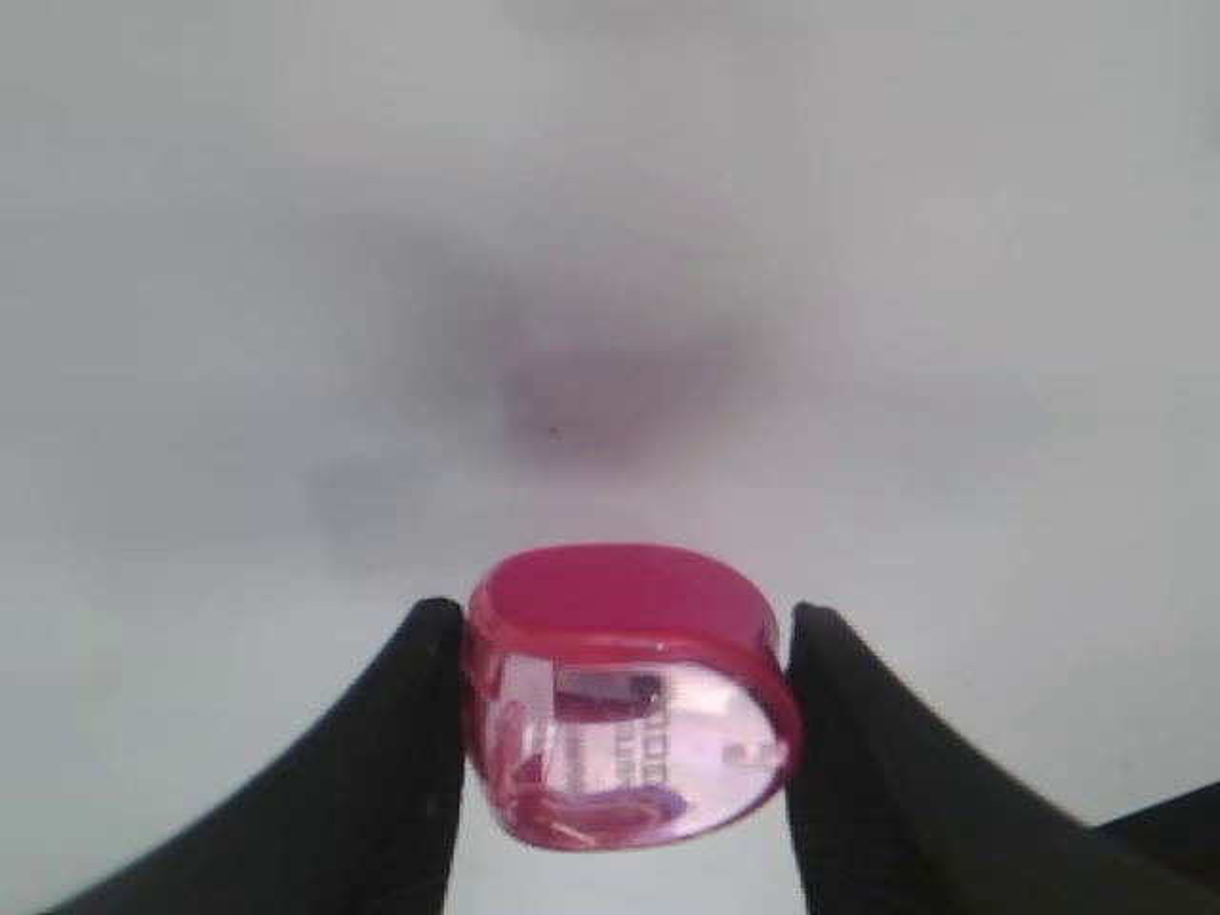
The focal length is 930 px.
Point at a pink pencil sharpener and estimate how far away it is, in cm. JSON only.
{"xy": [630, 696], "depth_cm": 9.8}
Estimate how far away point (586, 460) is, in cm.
13.4
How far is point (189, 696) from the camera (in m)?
0.153
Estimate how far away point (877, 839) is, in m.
0.078
